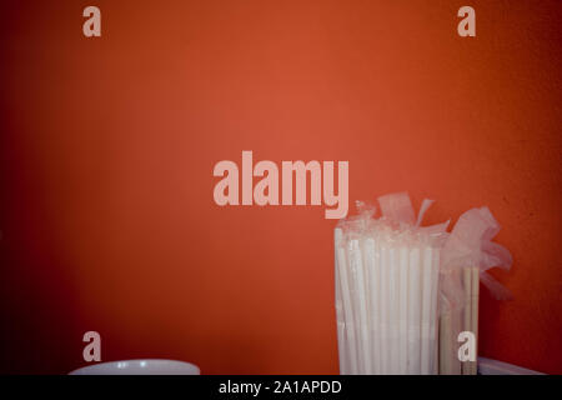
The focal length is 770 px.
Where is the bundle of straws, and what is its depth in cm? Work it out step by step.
Position in the image: (411, 288)
Opposite edges: (360, 373), (471, 209)
Apparent size = sqrt((471 - 360)^2 + (373 - 209)^2) = 198 px
Real size ≈ 16.8 cm
Depth = focal length * real size / apparent size = 770 * 16.8 / 198 = 65.3 cm
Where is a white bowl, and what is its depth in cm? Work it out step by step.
Position in the image: (139, 368)
Opposite edges: (69, 374), (197, 366)
Apparent size = sqrt((197 - 69)^2 + (374 - 366)^2) = 128 px
Real size ≈ 11.7 cm
Depth = focal length * real size / apparent size = 770 * 11.7 / 128 = 70.4 cm
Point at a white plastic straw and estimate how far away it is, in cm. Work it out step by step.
Position in the image: (374, 301)
Opposite edges: (371, 238), (377, 373)
Apparent size = sqrt((377 - 371)^2 + (373 - 238)^2) = 135 px
Real size ≈ 11.3 cm
Depth = focal length * real size / apparent size = 770 * 11.3 / 135 = 64.5 cm
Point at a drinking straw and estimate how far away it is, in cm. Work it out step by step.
Position in the image: (340, 309)
Opposite edges: (336, 228), (344, 374)
Apparent size = sqrt((344 - 336)^2 + (374 - 228)^2) = 146 px
Real size ≈ 12.7 cm
Depth = focal length * real size / apparent size = 770 * 12.7 / 146 = 67.0 cm
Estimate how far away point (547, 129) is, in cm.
79.0
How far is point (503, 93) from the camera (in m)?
0.835
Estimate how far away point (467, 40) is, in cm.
87.9
